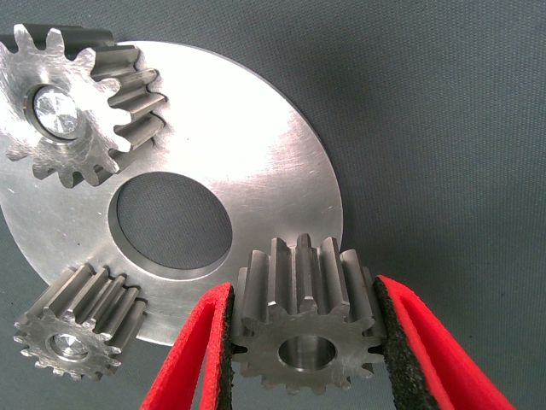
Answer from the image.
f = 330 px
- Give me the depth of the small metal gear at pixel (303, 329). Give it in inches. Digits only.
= 3.2
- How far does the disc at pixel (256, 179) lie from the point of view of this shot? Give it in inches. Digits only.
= 4.7
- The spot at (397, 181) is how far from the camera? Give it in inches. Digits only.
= 4.9
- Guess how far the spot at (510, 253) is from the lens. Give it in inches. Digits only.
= 5.3
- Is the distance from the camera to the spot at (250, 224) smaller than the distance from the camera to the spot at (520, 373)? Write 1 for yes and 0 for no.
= 1
